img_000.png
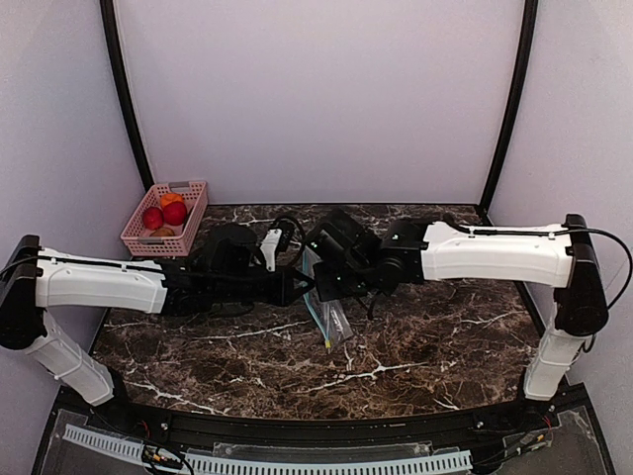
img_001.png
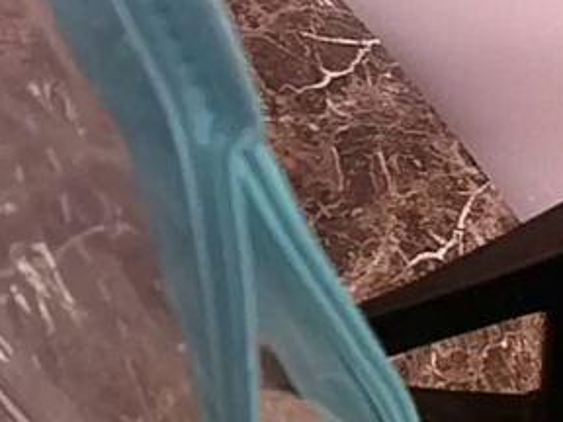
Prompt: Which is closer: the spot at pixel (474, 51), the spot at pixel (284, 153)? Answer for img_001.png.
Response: spot at pixel (284, 153)

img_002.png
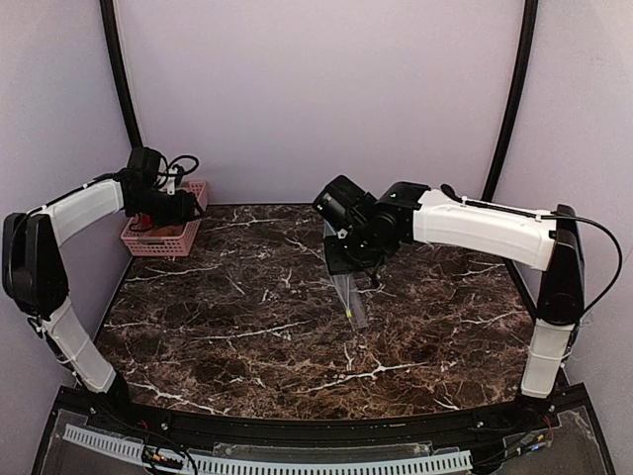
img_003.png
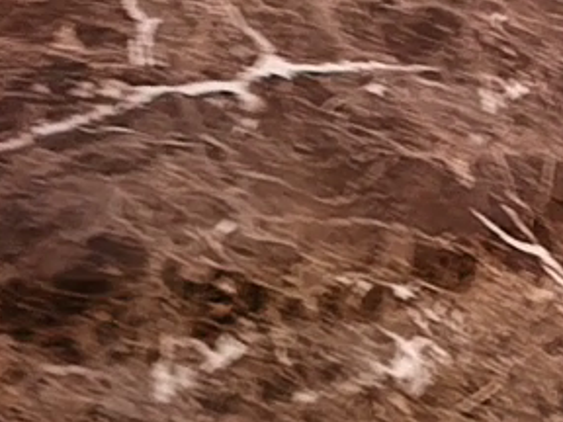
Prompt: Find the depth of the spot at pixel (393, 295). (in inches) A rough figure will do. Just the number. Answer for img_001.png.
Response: 5

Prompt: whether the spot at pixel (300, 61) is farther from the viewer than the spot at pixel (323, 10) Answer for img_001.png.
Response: Nope.

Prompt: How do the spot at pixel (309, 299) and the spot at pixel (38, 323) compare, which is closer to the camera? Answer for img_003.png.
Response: spot at pixel (38, 323)

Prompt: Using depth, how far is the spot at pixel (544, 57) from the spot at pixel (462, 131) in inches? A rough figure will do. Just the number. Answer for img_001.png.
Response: 5

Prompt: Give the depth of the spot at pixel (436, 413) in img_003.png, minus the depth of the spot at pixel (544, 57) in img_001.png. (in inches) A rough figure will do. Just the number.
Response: -12

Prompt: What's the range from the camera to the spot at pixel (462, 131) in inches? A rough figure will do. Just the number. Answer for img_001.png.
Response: 27

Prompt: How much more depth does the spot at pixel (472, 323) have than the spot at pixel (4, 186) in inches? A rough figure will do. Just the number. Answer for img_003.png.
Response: 2

